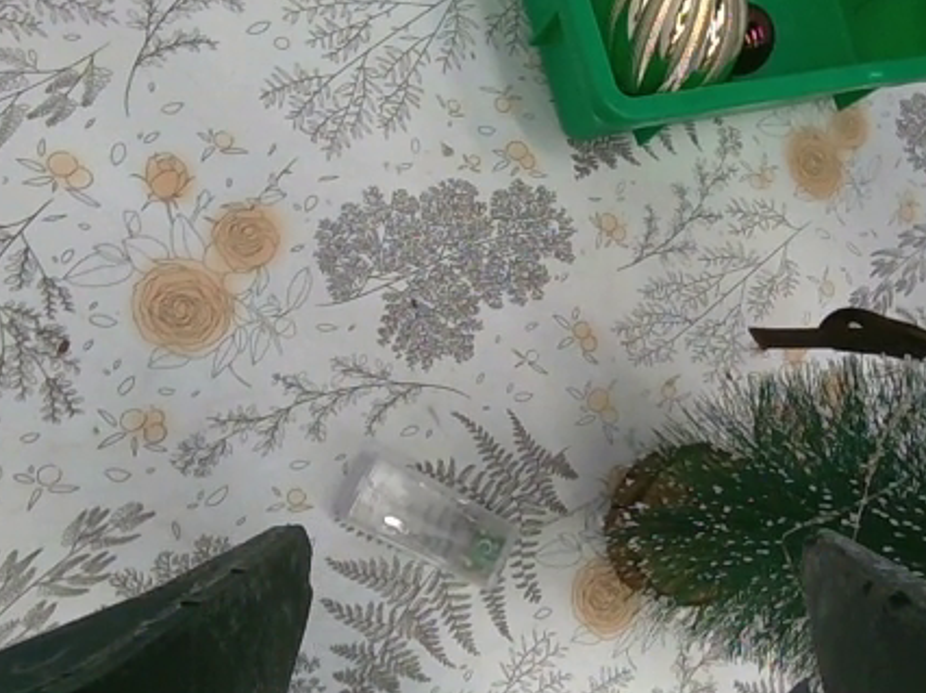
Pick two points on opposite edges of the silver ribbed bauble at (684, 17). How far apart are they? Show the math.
Real size ≈ 6.7 cm
Opposite edges: (609, 17), (748, 17)
Apparent size = 748 - 609 = 139 px
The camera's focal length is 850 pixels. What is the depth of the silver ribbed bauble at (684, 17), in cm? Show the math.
Depth = focal length * real size / apparent size = 850 * 6.7 / 139 = 41.0 cm
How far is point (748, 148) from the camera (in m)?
0.49
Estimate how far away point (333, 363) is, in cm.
37.9
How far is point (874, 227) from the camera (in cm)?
52.7
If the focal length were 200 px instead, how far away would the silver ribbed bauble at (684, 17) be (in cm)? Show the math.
Depth = focal length * real size / apparent size = 200 * 6.7 / 139 = 9.6 cm
